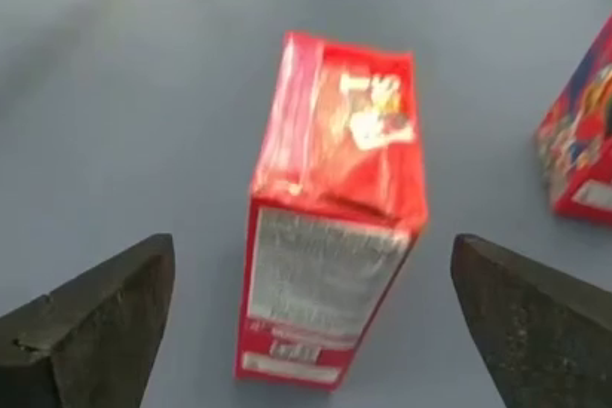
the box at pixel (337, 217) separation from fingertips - 0.4 inches
